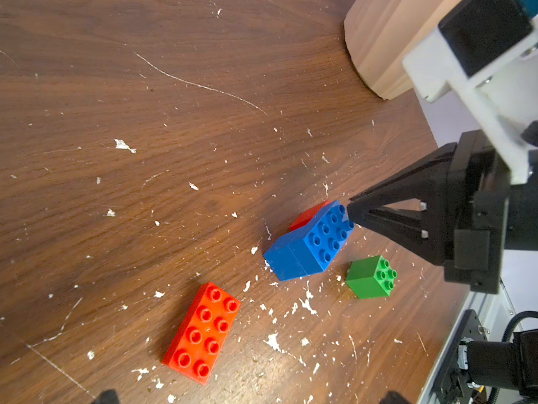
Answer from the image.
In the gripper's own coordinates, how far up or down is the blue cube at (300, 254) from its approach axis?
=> 2.5 cm down
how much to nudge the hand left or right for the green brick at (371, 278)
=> 13.4 cm right
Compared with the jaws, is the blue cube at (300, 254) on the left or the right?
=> right
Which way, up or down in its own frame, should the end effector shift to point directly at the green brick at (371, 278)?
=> down
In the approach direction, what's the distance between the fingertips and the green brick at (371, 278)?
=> roughly 17.6 cm
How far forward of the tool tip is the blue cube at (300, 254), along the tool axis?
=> roughly 13.4 cm
